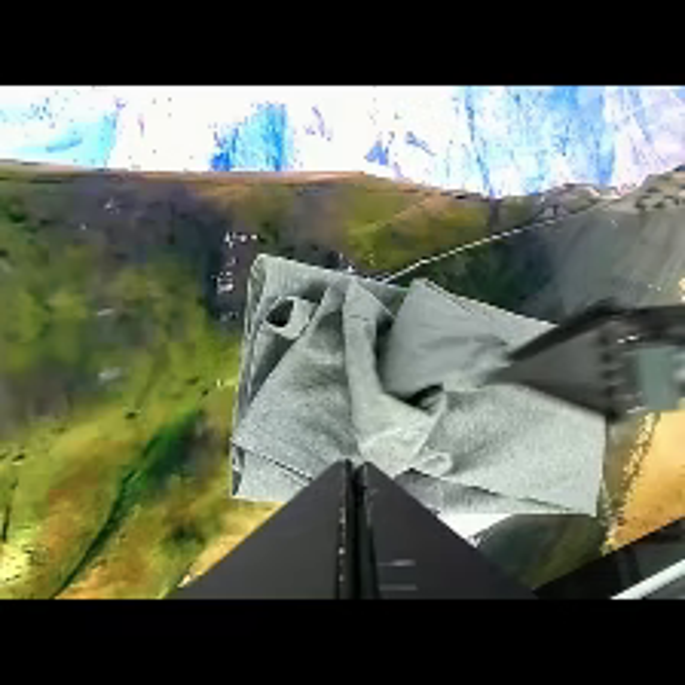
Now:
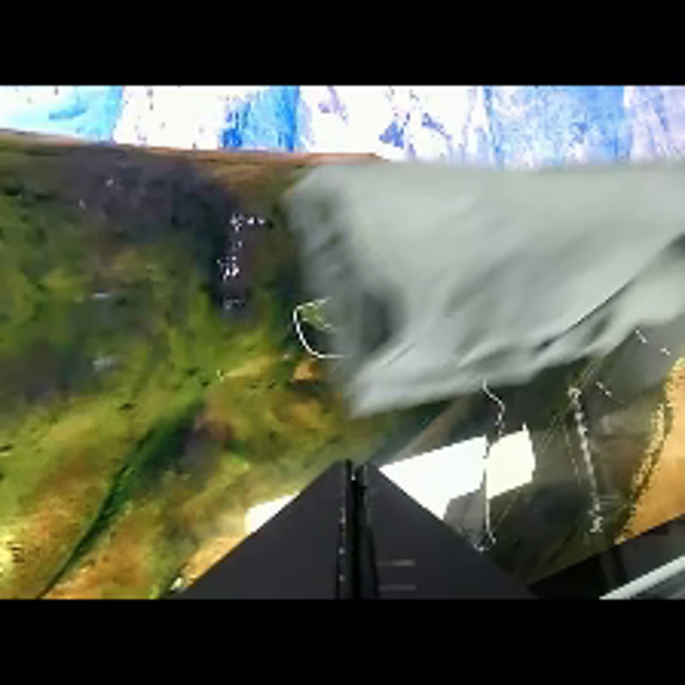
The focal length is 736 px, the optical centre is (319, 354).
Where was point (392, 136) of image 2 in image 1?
[377, 154]
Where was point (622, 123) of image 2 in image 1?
[604, 135]
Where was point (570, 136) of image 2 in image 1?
[552, 148]
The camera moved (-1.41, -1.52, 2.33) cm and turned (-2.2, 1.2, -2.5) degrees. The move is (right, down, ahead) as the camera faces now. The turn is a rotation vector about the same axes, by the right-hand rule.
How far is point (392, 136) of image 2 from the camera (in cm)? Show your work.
Match in image 1: (377, 154)
Lens distortion: small
With the camera's turn undone = (377, 154) rotated by (2.2, -1.2, 2.5) degrees = (371, 126)
Shift in x = 371 − 392 = -21 px
Pixels from centre = 371 − 319 = 52 px
Depth = (focal length × move right − pixels from centre × move ahead) / shift = (736 × (-1.41) − 52 × 2.33) / (-21) = (-1037.76 − 121.16) / (-21) = -1158.92 / (-21) = 55.2 cm
